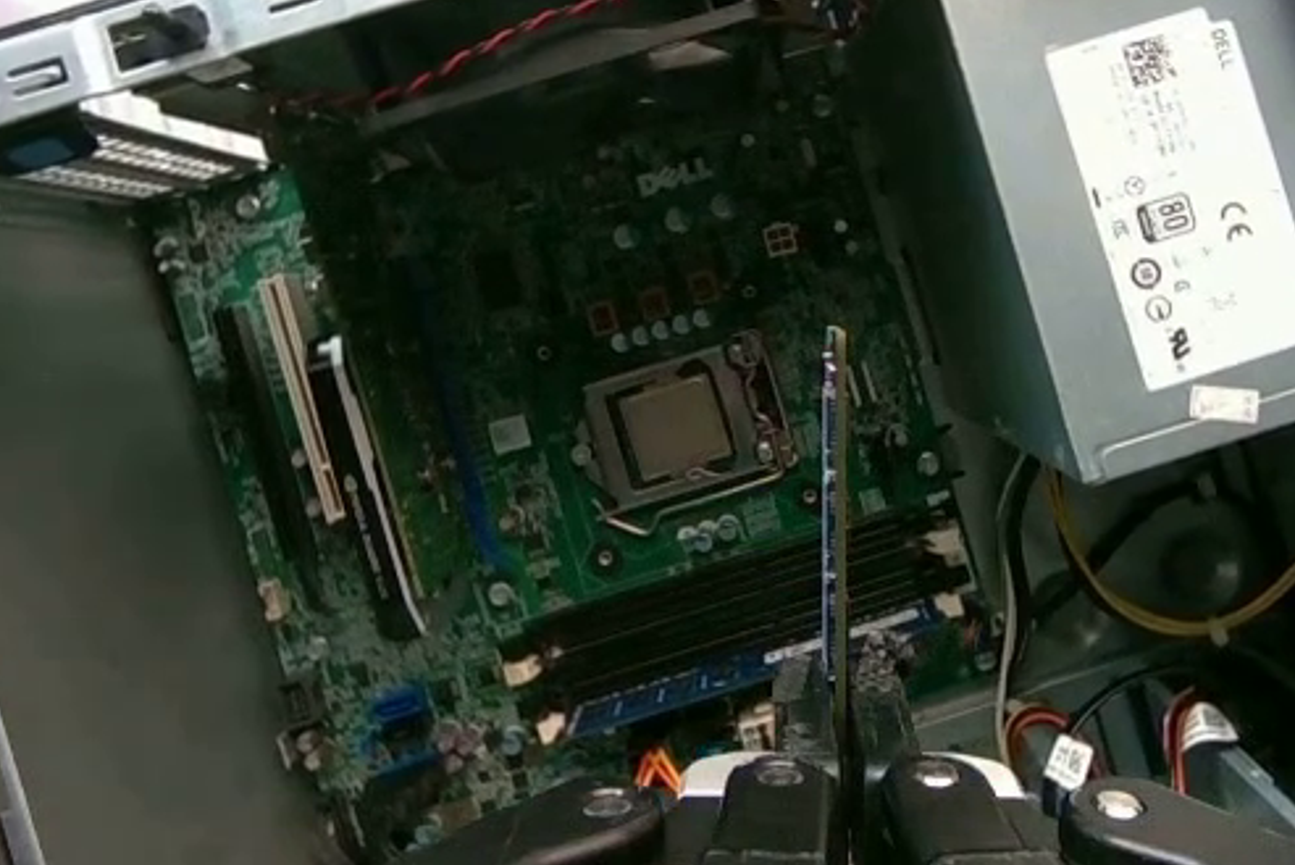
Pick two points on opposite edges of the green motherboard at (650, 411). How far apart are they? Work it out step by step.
Actual span ≈ 24.4 cm
Opposite edges: (240, 516), (915, 345)
Span in the image = sqrt((915 - 240)^2 + (516 - 345)^2) = 696 px
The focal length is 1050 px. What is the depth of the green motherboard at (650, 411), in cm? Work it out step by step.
Distance from the camera = focal length * actual span / span in the image = 1050 * 24.4 / 696 = 36.8 cm
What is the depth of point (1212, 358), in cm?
22.8
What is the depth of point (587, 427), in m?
0.363
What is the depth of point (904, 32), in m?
0.271
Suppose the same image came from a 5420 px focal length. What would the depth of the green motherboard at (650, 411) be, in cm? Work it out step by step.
Distance from the camera = focal length * actual span / span in the image = 5420 * 24.4 / 696 = 190.0 cm
